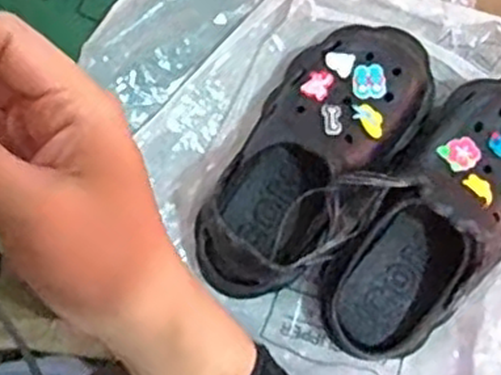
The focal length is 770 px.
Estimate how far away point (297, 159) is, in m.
0.546
